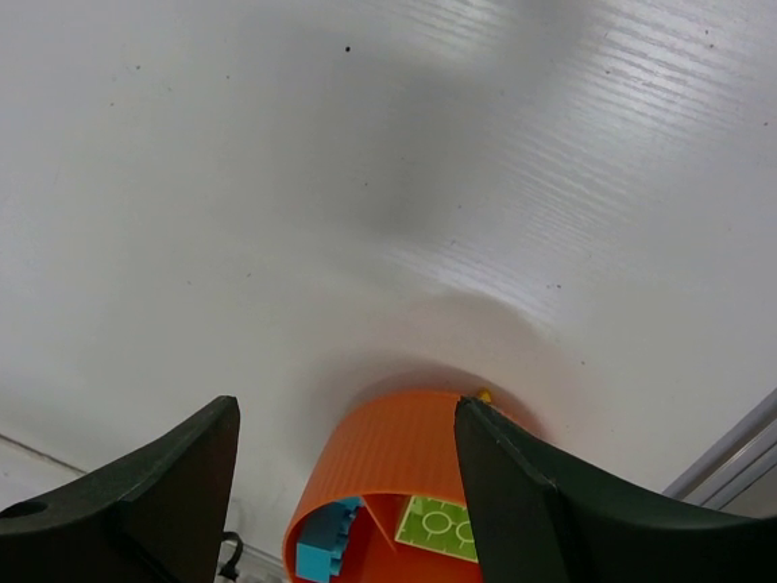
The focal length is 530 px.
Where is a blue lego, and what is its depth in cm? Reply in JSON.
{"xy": [323, 540], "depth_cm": 28.3}
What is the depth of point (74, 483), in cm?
8.4
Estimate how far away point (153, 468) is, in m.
0.091
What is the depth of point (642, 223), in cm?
24.0
